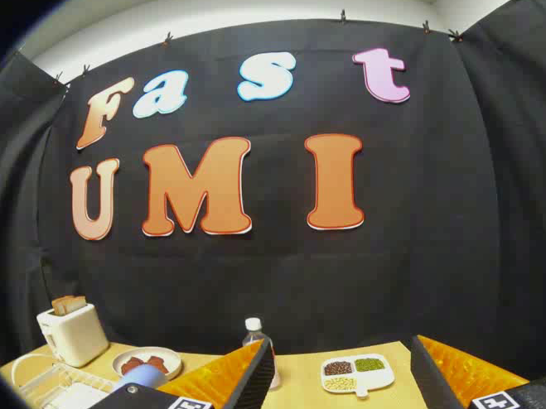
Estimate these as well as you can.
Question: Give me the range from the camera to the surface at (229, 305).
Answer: around 69.0 centimeters

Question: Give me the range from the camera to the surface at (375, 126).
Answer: around 71.9 centimeters

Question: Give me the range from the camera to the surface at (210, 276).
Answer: around 70.7 centimeters

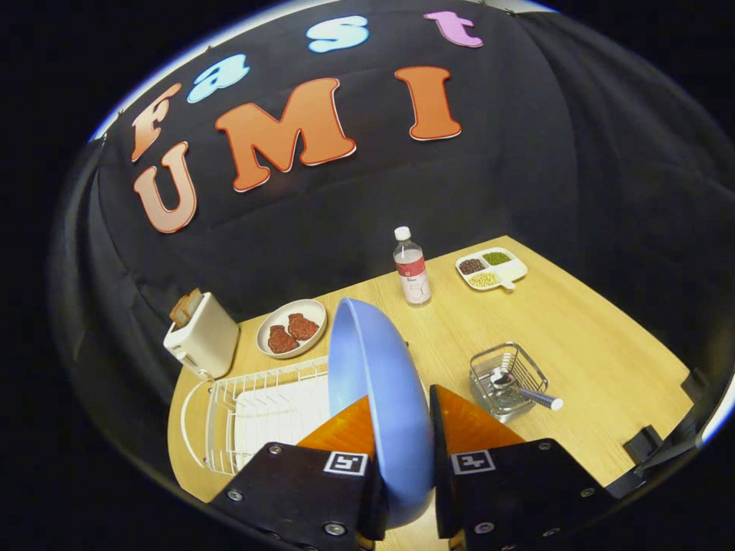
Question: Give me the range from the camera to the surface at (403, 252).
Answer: around 45.9 centimeters

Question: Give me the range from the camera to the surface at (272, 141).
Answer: around 52.1 centimeters

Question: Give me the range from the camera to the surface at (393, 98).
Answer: around 48.8 centimeters

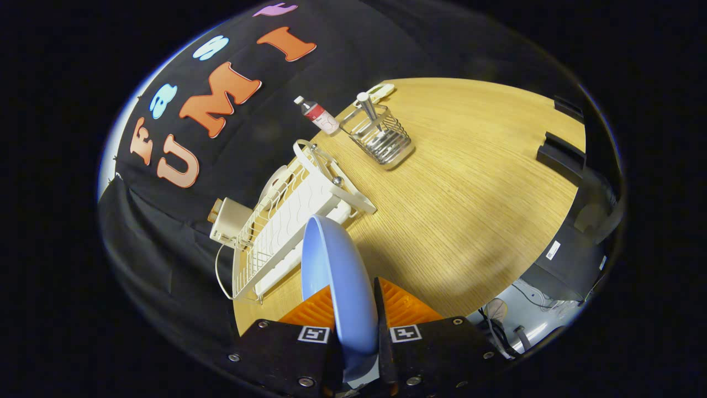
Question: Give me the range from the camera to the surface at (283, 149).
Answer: around 72.6 centimeters

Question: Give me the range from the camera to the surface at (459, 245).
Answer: around 16.6 centimeters

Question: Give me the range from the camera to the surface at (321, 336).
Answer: around 5.9 centimeters

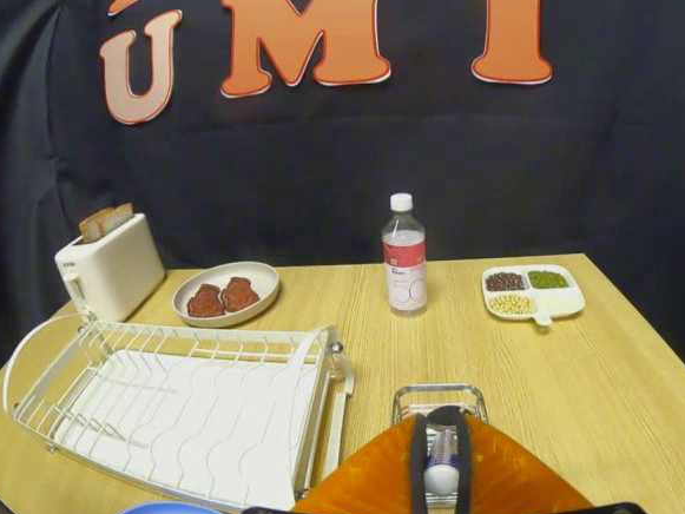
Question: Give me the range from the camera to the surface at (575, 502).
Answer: around 6.5 centimeters

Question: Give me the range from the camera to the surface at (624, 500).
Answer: around 18.4 centimeters

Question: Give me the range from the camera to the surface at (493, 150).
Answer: around 65.0 centimeters

